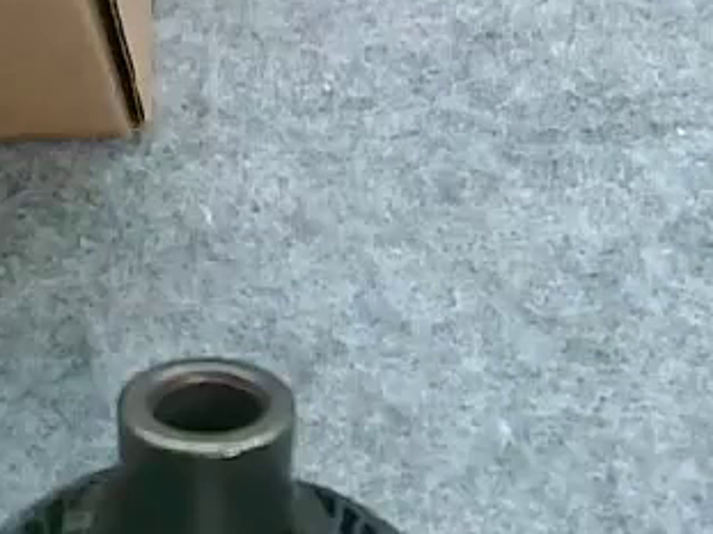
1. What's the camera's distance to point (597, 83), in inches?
roughly 7.9 in
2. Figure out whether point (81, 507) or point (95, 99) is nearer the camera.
point (81, 507)
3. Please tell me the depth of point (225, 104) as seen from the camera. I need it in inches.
roughly 7.8 in
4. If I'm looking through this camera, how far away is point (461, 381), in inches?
roughly 7.0 in
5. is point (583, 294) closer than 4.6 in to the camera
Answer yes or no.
no
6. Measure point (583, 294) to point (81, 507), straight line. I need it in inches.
roughly 4.1 in
